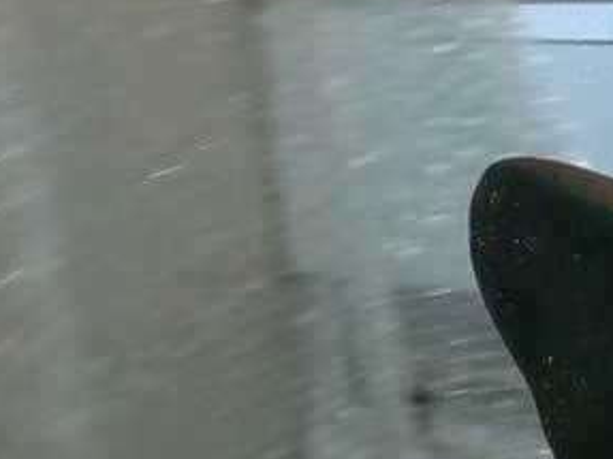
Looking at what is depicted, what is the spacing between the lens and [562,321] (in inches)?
3.54

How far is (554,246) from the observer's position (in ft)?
0.299

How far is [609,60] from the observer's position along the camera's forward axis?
0.354m

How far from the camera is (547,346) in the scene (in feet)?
0.307
